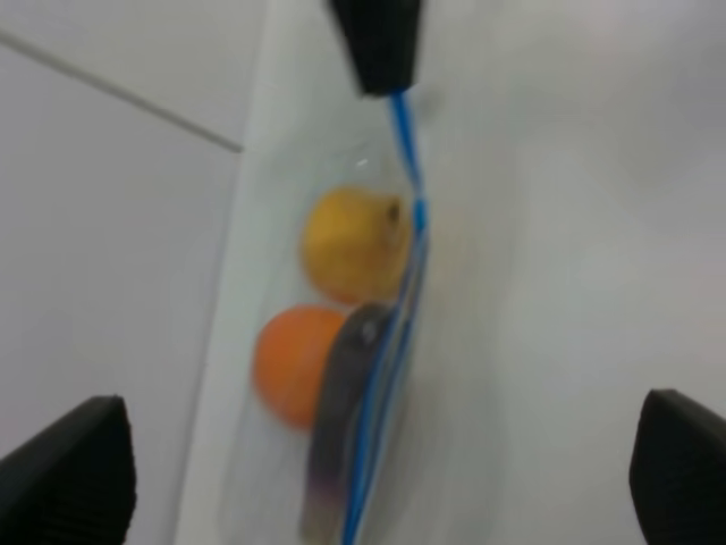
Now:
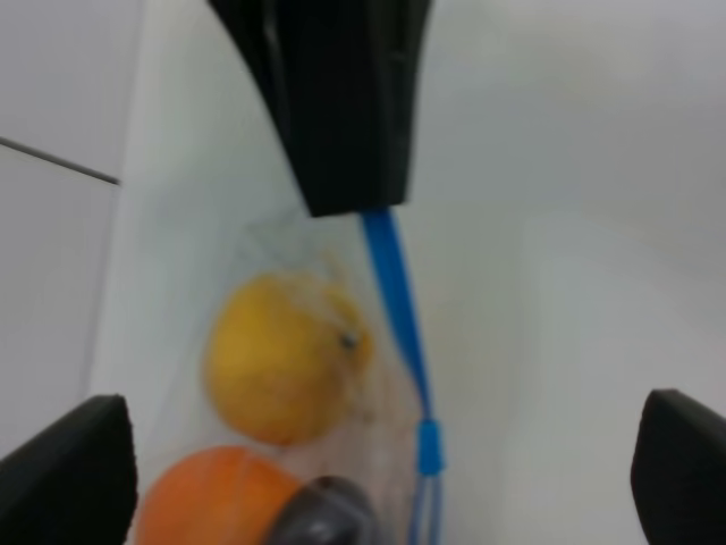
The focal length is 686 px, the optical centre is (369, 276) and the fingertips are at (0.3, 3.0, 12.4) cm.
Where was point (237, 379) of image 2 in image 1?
[321, 247]
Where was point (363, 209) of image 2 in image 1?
[393, 91]
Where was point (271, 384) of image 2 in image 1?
[342, 250]
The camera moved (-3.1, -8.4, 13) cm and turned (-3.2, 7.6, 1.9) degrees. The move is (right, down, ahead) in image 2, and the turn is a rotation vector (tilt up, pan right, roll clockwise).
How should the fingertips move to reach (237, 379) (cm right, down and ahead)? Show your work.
Same point in image 1: (321, 247)
Lens distortion: small
Without the rotation = (321, 247) rotated by (3.2, -7.6, -1.9) degrees = (226, 211)
Parallax in y = 211 - 379 = -168 px
Pixels from centre = 211 - 276 = -65 px
Depth = (focal length * move down - pixels from centre * move ahead) / parallax = (686 * (-8.4) - (-65) * 13) / (-168) = (-5762.4 - (-845)) / (-168) = -4917.4 / (-168) = 29.3 cm
Right of the camera = (x - centre x) * depth / focal length = (237 - 369) * 29.3 / 686 = -5.6 cm
Down from the camera = (y - centre y) * depth / focal length = (379 - 276) * 29.3 / 686 = 4.4 cm
From the fingertips = (right, down, depth) - fingertips = (-5.6, 4.4, 29.3) - (0.3, 3.0, 12.4) = (-5.9, 1.4, 16.9) cm
Would closing now pinch that exact spot? no
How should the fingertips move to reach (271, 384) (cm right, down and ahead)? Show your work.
Same point in image 1: (342, 250)
Lens distortion: small
Without the rotation = (342, 250) rotated by (3.2, -7.6, -1.9) degrees = (248, 213)
Parallax in y = 213 - 384 = -171 px
Pixels from centre = 213 - 276 = -63 px
Depth = (focal length * move down - pixels from centre * move ahead) / parallax = (686 * (-8.4) - (-63) * 13) / (-171) = (-5762.4 - (-819)) / (-171) = -4943.4 / (-171) = 28.9 cm
Right of the camera = (x - centre x) * depth / focal length = (271 - 369) * 28.9 / 686 = -4.1 cm
Down from the camera = (y - centre y) * depth / focal length = (384 - 276) * 28.9 / 686 = 4.5 cm
From the fingertips = (right, down, depth) - fingertips = (-4.1, 4.5, 28.9) - (0.3, 3.0, 12.4) = (-4.4, 1.5, 16.5) cm
Would closing now pinch that exact spot? no
